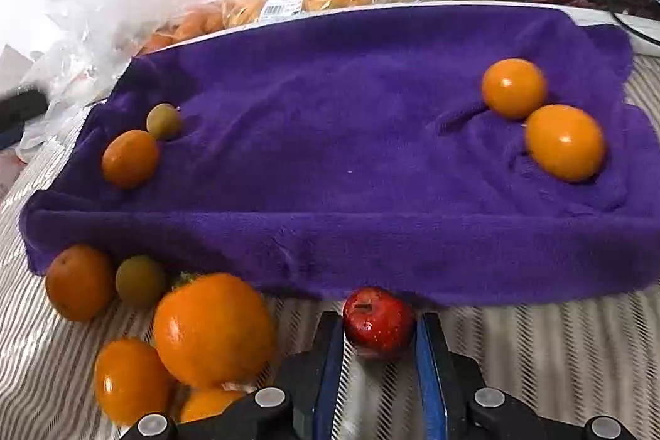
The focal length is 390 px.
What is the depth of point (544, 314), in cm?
13.0
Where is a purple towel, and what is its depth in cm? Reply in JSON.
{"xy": [338, 157], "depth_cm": 19.6}
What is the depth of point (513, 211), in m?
0.150
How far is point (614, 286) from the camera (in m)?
0.119
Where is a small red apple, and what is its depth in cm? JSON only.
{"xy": [377, 318], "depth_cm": 11.1}
